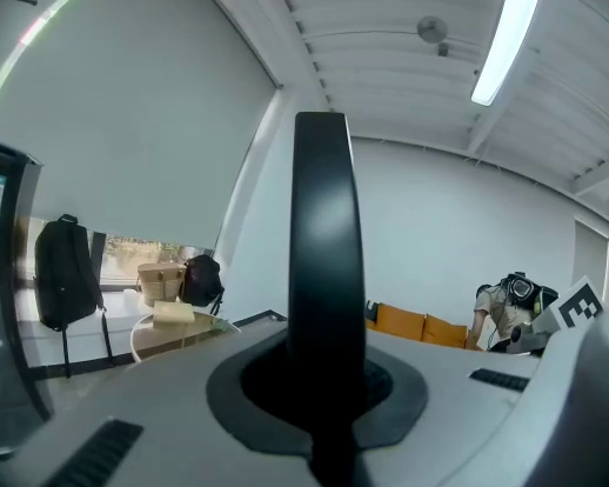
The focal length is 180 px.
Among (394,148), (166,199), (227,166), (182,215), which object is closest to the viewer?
(166,199)

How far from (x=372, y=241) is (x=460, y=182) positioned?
5.012ft

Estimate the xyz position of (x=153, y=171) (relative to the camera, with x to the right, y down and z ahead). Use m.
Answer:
(-0.966, -0.448, 0.889)

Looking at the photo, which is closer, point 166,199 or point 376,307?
point 166,199

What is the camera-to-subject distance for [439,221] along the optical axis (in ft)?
6.42

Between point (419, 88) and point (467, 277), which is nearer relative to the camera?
point (419, 88)

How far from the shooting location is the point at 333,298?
0.07 meters

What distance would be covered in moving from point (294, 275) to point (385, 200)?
2.47 metres

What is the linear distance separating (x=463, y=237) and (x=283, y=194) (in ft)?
7.70

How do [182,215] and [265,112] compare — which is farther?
[265,112]

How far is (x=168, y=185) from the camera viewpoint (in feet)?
3.34

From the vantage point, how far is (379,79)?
1411 millimetres

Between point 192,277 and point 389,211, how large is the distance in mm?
2289

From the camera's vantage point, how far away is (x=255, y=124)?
1.53 metres

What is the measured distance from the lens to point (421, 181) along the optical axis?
207.6cm

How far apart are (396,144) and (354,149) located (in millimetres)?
646

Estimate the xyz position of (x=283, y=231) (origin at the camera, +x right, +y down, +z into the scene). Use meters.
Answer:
(-0.261, -0.156, 2.236)

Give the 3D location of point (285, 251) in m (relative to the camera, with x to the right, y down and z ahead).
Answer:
(-0.265, 0.105, 2.422)

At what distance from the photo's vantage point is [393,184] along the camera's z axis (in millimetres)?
2201

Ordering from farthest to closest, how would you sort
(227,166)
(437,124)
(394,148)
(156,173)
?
(394,148), (437,124), (227,166), (156,173)

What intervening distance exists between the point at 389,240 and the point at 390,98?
1.77 meters

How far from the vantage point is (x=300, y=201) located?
8.2cm

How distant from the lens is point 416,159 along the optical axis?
2115mm
